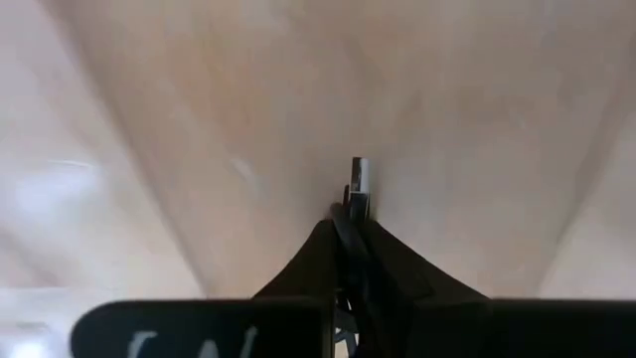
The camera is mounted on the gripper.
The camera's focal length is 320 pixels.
**Which is the closer of the two, the USB plug at <355, 203> or the surface at <202, 44>?**
surface at <202, 44>

**need distance the USB plug at <355, 203> to the surface at <225, 99>
Give it in cm.**
4.9

**Need depth of the surface at <239, 57> from the camera. Give it in cm.**
7.9

**I'm trying to figure out if the surface at <167, 285> or the surface at <229, 62> is closer to the camera. Which?**
surface at <229, 62>

**Which is nearer in depth, the surface at <225, 99> or the surface at <184, 276>?**
surface at <225, 99>

**The surface at <239, 57> and the surface at <184, 276>: distance, in cm?**
9.8

**What distance separates the surface at <82, 224> from the camera, in cm?**
11.9

**In the actual world, the surface at <229, 62> is how far from the surface at <167, 285>, in cm?**
10.6

